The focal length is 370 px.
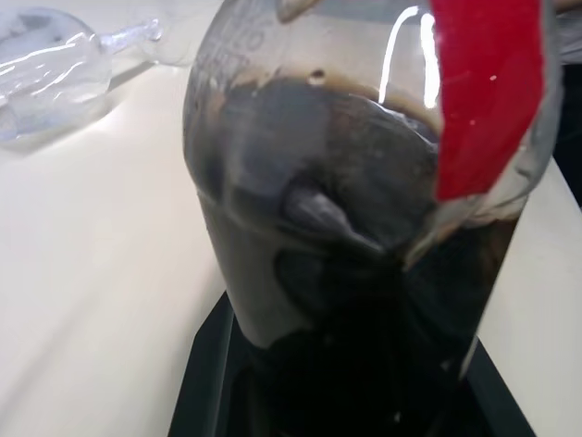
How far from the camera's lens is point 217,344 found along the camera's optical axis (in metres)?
0.065

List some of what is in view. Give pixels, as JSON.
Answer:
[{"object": "dark brown drink", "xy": [365, 272]}, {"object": "glass", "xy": [50, 69]}]

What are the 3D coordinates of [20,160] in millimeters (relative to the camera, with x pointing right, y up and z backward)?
(-169, 36, -224)

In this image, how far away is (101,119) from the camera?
0.855 feet

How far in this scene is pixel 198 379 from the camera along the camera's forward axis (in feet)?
0.199

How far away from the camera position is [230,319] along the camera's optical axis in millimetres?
72

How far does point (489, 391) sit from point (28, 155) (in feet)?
0.884

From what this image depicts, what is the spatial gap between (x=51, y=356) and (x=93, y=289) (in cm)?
3.1

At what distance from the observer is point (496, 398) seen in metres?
0.062

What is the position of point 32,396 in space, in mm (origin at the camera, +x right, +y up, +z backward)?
(-91, -63, -126)

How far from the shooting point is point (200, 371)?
0.062 metres

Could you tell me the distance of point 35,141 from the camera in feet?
0.770

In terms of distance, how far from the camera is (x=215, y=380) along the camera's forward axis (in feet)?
0.196
